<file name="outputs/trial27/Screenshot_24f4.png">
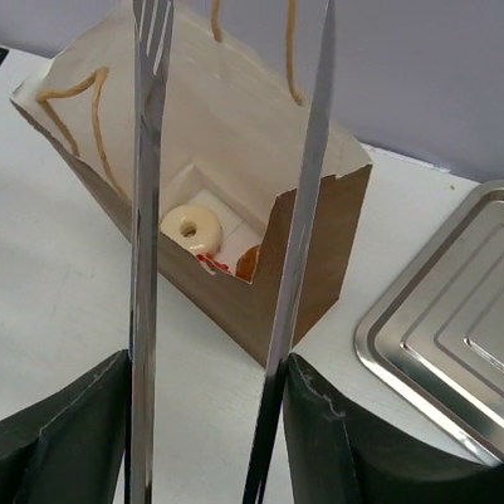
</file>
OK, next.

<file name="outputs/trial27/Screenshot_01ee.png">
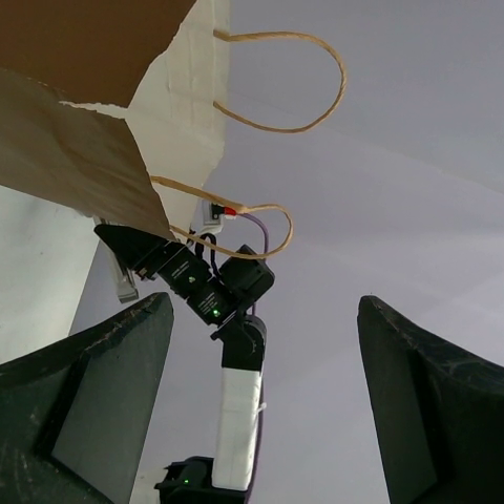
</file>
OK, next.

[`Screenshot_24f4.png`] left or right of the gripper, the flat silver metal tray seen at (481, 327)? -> Right.
